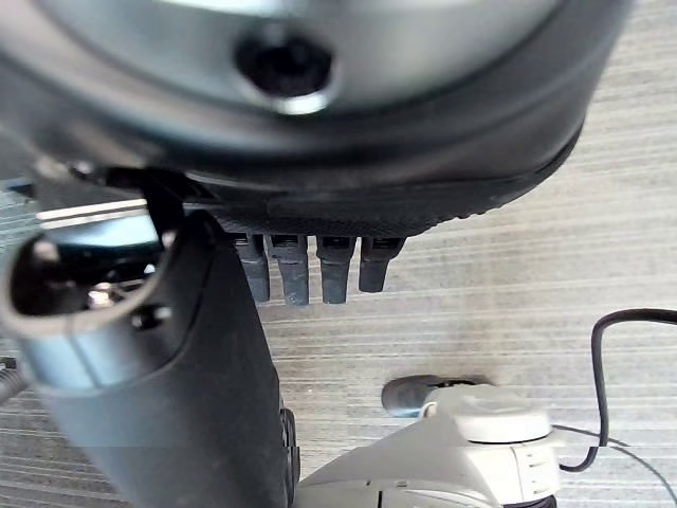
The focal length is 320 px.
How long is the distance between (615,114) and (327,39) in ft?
2.25

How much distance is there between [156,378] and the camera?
0.05 meters

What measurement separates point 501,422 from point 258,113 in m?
0.32

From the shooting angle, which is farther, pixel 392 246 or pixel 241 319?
pixel 392 246

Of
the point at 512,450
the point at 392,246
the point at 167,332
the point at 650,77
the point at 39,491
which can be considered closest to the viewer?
the point at 167,332

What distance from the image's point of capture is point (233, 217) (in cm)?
7.5

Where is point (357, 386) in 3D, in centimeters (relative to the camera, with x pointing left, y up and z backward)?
(-3.5, -22.1, -58.2)

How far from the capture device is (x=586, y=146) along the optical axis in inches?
20.48

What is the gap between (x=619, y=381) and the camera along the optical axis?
0.51 meters

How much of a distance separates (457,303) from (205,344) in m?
0.55

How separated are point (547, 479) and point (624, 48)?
656mm

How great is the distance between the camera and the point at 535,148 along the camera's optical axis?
0.06m

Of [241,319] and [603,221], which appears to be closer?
[241,319]

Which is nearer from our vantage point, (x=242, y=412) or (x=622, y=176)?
(x=242, y=412)

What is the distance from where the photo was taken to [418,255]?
1.854ft

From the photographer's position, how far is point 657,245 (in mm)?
495

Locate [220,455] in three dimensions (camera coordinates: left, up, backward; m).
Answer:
(0.024, -0.039, -0.065)

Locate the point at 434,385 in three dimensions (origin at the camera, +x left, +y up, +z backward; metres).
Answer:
(-0.159, -0.198, -0.526)

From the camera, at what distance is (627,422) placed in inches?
19.98

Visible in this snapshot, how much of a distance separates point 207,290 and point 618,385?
2.220ft

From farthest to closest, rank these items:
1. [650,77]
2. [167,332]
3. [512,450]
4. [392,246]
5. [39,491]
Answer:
[39,491]
[650,77]
[512,450]
[392,246]
[167,332]

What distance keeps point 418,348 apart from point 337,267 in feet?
1.51

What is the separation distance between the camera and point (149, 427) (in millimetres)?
52
